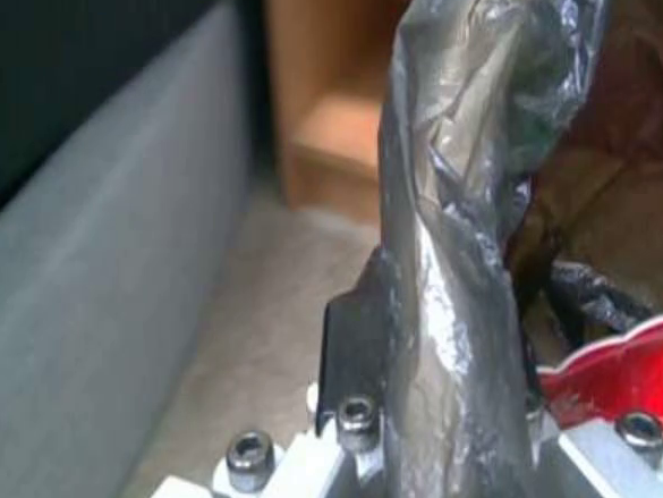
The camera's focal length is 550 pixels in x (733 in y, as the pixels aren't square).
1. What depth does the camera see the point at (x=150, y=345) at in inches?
Approximately 17.2 inches.
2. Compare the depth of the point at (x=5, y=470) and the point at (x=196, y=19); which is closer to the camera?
The point at (x=5, y=470).
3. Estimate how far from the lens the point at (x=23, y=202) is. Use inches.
Approximately 12.6 inches.
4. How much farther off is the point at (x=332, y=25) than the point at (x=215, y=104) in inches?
Approximately 5.7 inches.
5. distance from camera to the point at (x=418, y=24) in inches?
Approximately 4.6 inches.
